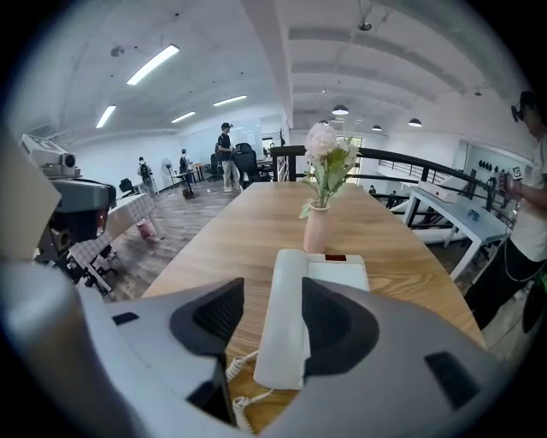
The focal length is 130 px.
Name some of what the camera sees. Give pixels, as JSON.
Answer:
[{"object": "white handset", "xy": [286, 322]}, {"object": "coiled cord", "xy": [238, 364]}]

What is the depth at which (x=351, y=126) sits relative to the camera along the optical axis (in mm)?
4872

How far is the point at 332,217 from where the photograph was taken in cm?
46.7

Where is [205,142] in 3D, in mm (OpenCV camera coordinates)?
(-2806, -3125, 4622)

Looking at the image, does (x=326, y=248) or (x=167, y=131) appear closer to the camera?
(x=326, y=248)

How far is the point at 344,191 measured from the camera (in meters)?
0.729

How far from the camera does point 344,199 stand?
2.011 feet

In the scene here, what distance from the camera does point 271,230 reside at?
1.409ft

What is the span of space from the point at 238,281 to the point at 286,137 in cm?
606.7

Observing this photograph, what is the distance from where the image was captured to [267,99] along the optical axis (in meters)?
3.890

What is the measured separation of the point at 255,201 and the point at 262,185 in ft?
1.010

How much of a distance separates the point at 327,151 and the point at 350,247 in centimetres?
26.0

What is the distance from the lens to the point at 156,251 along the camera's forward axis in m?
1.432

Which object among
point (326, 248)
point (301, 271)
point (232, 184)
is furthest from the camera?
point (232, 184)

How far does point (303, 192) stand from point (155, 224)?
7.376ft

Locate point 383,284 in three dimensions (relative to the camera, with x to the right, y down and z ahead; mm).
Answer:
(240, 147, 210)

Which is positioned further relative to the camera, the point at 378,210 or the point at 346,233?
the point at 378,210

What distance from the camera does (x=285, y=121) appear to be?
14.506 ft
